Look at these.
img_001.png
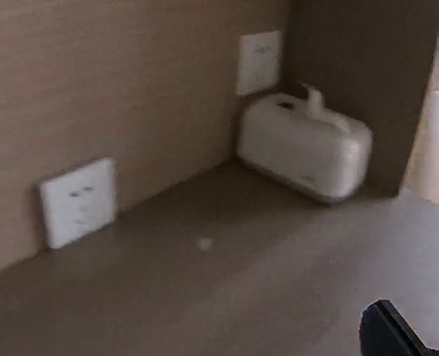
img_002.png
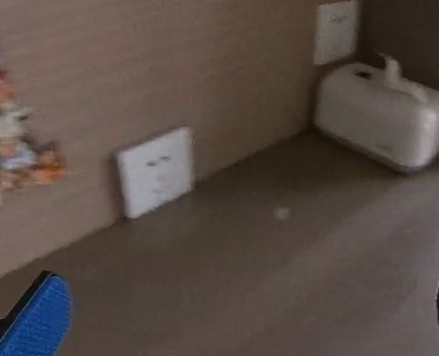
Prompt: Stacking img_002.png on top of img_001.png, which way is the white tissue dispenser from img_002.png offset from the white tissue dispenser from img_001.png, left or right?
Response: right

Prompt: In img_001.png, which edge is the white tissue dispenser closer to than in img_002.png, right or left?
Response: left

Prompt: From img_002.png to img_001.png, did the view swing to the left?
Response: no

